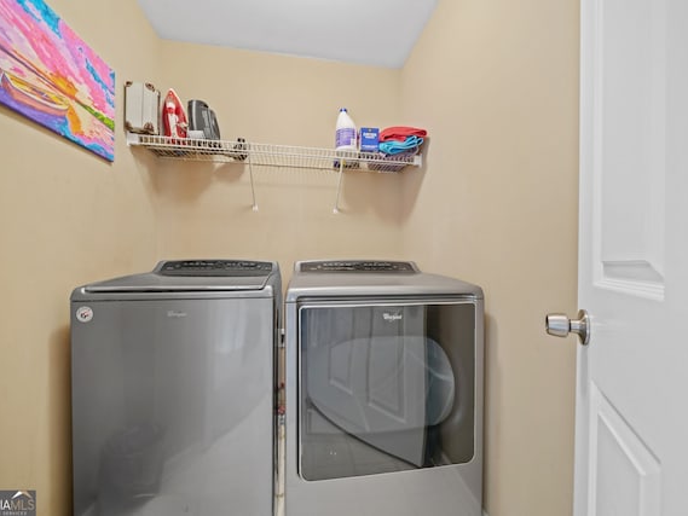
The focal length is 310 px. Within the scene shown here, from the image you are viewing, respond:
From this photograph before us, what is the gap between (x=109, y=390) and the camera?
1062mm

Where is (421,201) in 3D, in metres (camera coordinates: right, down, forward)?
(0.47, -0.35, 1.86)

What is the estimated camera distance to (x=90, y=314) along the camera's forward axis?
1.05 m

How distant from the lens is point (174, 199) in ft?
6.42

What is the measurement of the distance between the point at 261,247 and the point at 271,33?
4.28ft

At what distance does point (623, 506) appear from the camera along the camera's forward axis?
460 mm

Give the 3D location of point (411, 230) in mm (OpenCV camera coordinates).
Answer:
(450, -185, 2027)

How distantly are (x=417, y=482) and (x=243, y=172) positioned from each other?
191 centimetres

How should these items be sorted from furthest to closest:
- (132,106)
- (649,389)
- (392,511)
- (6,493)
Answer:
(132,106)
(392,511)
(6,493)
(649,389)

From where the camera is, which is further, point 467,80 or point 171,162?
point 171,162

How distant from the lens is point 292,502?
1115 mm

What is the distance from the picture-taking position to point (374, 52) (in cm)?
202

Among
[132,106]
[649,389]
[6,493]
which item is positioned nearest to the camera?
[649,389]

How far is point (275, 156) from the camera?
6.52 ft

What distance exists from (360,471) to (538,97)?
1.43 meters

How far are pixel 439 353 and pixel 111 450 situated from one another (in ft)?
4.02

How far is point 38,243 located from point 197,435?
825mm

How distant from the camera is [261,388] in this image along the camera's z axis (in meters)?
1.14

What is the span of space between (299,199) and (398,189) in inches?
28.7

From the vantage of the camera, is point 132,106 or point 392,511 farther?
point 132,106

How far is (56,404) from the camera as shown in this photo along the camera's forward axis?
1.05m

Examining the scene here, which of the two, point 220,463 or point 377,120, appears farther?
point 377,120

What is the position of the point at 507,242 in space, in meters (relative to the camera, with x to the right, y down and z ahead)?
(0.58, -0.06, 1.08)
